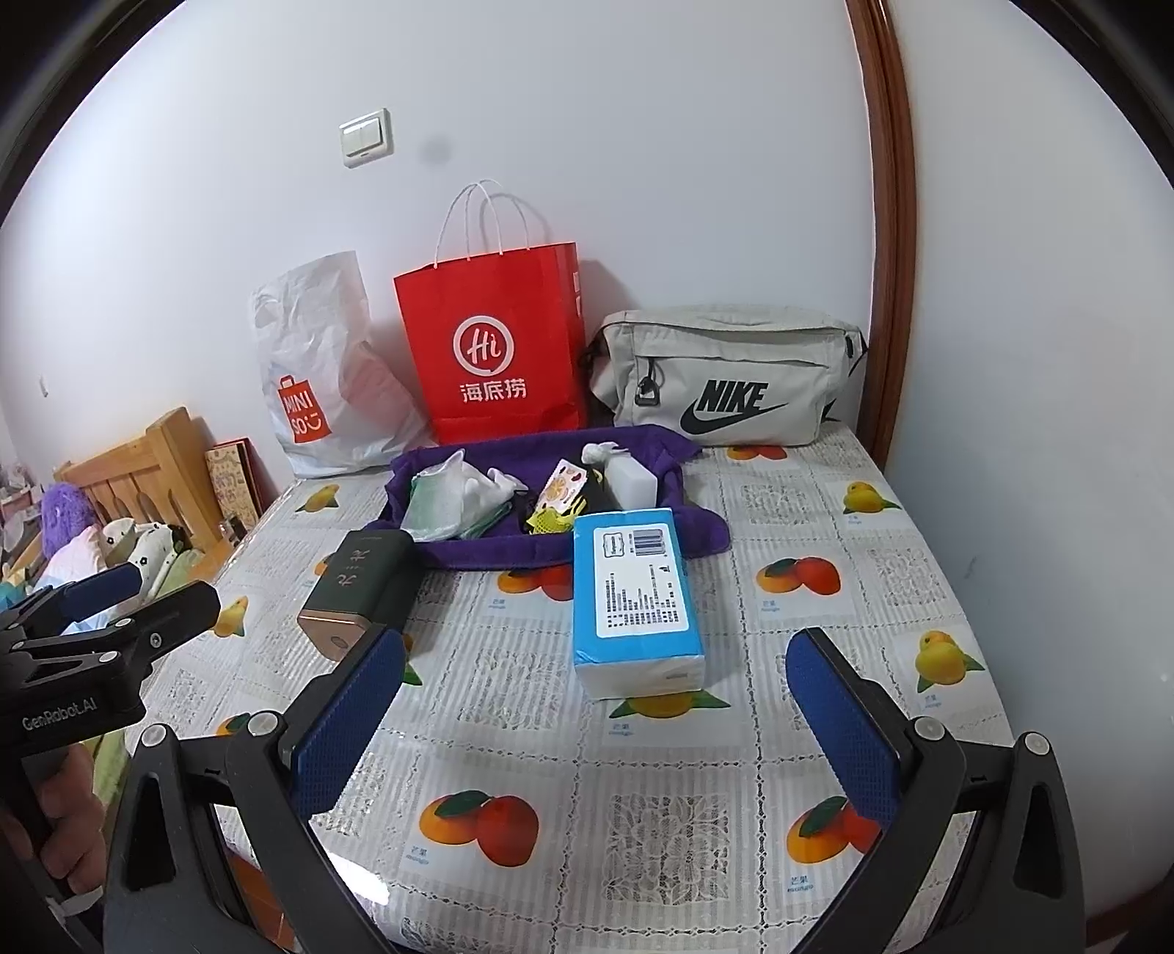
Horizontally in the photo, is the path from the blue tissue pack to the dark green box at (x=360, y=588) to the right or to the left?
left
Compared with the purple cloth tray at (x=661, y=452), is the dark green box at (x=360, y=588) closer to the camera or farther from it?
closer
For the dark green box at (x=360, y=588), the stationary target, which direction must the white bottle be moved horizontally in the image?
left
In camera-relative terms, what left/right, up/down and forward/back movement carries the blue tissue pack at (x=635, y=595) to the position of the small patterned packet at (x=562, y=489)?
2.5 inches to the left, 3.2 inches up and 5.8 inches forward
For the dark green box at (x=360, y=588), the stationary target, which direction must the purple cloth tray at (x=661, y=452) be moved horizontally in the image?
left
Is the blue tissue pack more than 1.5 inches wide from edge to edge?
yes
